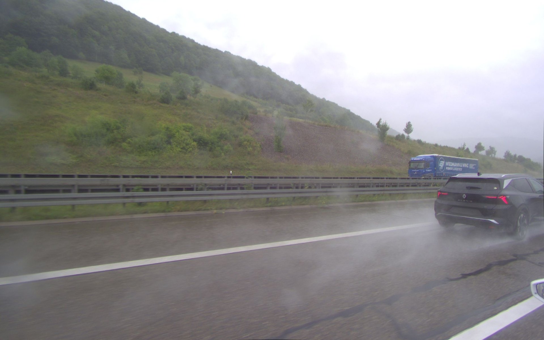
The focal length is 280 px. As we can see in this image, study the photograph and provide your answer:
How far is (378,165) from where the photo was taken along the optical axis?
51.2 metres

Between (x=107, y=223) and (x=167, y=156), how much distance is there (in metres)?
24.8

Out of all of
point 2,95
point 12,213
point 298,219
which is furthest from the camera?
point 2,95

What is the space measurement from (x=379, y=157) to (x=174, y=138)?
4201cm

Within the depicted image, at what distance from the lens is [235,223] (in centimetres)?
1053

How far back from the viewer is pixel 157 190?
9.09 meters

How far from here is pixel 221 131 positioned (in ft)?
127

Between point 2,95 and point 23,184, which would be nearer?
point 23,184

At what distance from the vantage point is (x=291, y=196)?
39.2 ft

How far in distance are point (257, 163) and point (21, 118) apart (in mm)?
27039

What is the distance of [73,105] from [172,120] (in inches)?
499

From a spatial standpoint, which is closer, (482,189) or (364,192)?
(482,189)

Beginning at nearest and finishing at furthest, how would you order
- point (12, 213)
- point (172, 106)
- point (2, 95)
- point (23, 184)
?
point (12, 213) < point (23, 184) < point (2, 95) < point (172, 106)

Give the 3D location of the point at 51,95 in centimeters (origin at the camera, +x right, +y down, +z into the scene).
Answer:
(-3089, -1020, 3881)

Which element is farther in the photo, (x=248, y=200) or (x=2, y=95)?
(x=2, y=95)

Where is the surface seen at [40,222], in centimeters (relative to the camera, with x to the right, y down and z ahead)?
(-632, 131, 756)

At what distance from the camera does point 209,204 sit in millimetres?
10111

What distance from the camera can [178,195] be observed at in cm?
953

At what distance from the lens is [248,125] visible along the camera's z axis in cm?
5157

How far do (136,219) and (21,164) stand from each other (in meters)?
23.8

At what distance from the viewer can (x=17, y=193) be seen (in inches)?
288

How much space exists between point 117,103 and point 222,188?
126 ft

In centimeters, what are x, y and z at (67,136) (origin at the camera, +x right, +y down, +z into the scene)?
(-2200, -366, 2971)
